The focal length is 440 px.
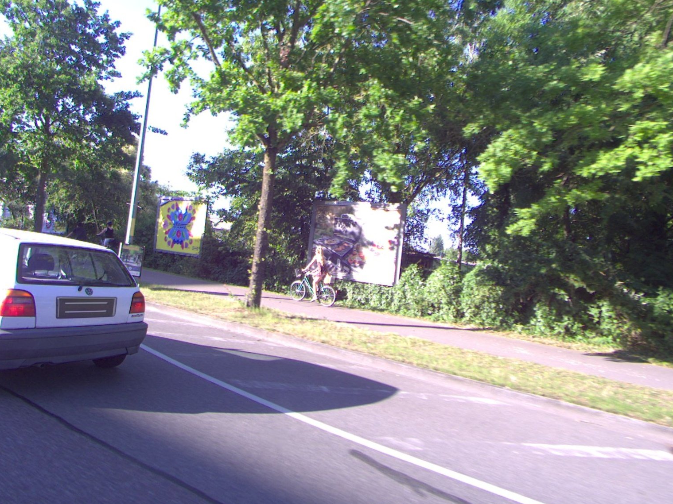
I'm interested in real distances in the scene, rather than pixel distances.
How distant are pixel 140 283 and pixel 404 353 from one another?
4942 millimetres

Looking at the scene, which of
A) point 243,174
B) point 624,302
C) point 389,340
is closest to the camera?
point 389,340

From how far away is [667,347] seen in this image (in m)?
11.1

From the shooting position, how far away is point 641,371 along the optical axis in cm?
926

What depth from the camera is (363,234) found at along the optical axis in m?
16.3

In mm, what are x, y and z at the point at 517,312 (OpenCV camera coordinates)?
(5316, 1718, 13188)

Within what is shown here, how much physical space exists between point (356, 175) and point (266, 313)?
152 inches

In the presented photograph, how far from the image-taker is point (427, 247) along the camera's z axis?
88.5 ft

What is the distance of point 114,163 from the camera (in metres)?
17.4

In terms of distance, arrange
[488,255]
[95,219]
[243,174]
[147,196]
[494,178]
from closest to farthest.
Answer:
[494,178]
[488,255]
[243,174]
[95,219]
[147,196]

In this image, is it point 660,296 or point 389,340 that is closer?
point 389,340

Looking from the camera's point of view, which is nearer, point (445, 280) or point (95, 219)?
point (445, 280)

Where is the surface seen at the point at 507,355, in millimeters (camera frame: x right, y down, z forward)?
(3503, 2057, 9153)

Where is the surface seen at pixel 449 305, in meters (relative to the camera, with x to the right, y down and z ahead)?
(3.39, 1.58, 13.42)

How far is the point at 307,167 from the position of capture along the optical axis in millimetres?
18670

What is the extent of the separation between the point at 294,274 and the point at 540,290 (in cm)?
907

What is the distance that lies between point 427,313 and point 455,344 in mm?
4076

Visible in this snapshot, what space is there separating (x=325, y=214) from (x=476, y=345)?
8763 millimetres

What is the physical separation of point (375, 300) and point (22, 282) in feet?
42.9

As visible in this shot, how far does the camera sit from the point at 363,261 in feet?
53.2

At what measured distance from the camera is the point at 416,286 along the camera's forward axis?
589 inches

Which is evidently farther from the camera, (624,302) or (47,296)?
(624,302)

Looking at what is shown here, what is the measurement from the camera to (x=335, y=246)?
664 inches
